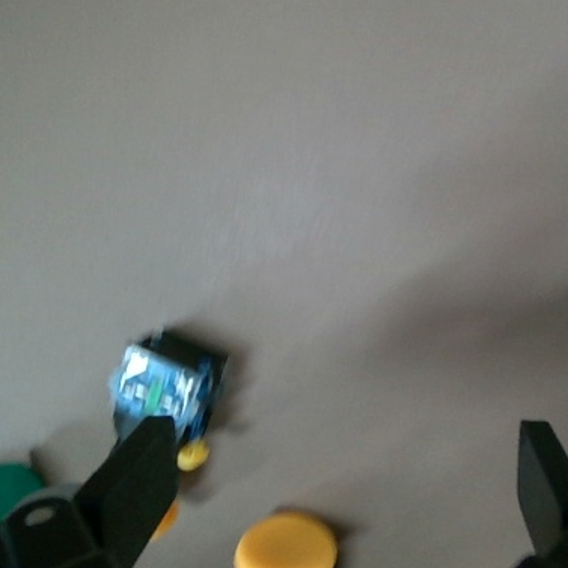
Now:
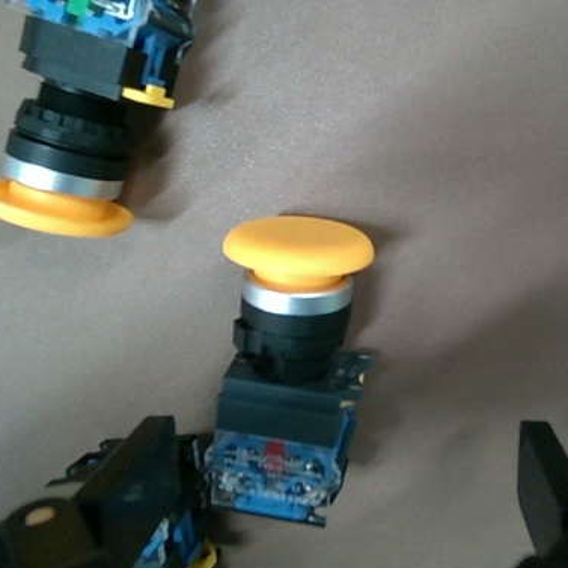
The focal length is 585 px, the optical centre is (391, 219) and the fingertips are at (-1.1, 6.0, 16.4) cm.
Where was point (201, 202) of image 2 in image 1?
[227, 496]
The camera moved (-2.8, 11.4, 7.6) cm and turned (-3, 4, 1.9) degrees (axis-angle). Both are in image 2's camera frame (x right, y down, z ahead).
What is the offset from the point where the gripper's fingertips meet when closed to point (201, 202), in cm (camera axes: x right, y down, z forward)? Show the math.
Match in image 1: (227, 496)
Lens distortion: small
With the camera's turn undone = (227, 496) rotated by (3, -4, -1.9) degrees = (195, 471)
Shift in y = 471 − 202 = 269 px
Pixels from centre = 471 − 219 = 252 px
Depth = (focal length × move down − pixels from centre × move ahead) ÷ shift = (585 × 11.4 − 252 × 7.6) ÷ 269 = (6669 − 1915.2) ÷ 269 = 4753.8 ÷ 269 = 17.7 cm
Right of the camera = (x − centre x) × depth ÷ focal length = (201 − 391) × 17.7 ÷ 585 = -5.7 cm
Down from the camera = (y − centre y) × depth ÷ focal length = (202 − 219) × 17.7 ÷ 585 = -0.5 cm
From the fingertips = (right, down, depth) − fingertips = (-5.7, -0.5, 17.7) − (-1.1, 6.0, 16.4) = (-4.6, -6.5, 1.3) cm
Is that point where the fingertips would close? no
